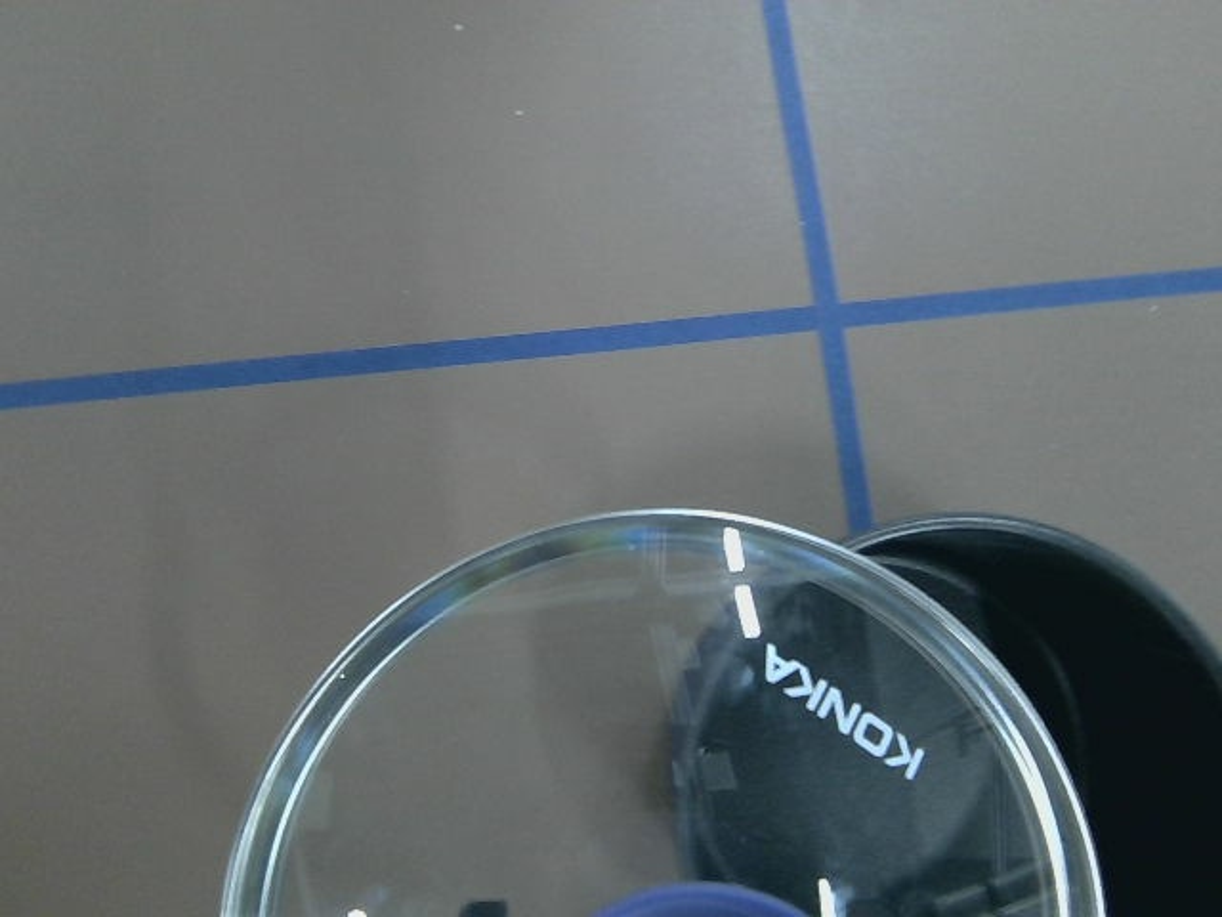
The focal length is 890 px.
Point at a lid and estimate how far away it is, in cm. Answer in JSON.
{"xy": [770, 774], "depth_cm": 22.7}
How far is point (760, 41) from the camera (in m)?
0.364
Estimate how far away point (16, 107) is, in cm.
34.8
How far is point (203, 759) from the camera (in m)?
0.326
